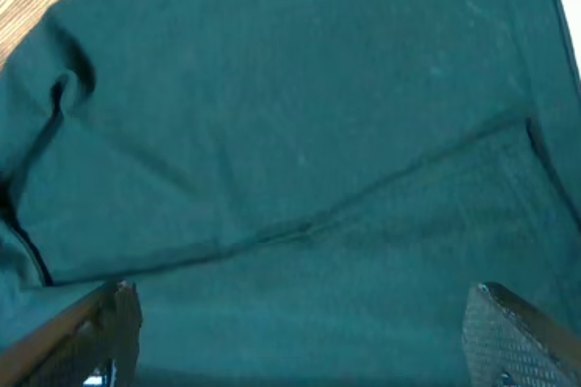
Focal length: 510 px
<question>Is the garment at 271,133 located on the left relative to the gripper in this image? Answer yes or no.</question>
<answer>yes</answer>
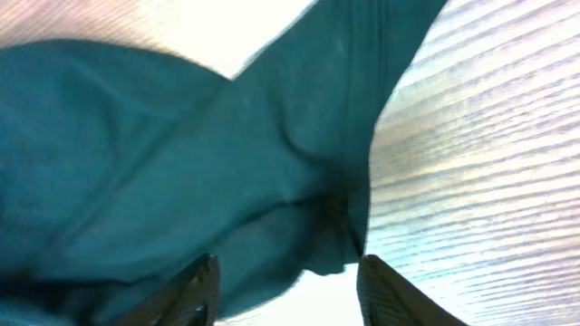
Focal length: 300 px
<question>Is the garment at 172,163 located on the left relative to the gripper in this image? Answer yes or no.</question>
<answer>yes</answer>
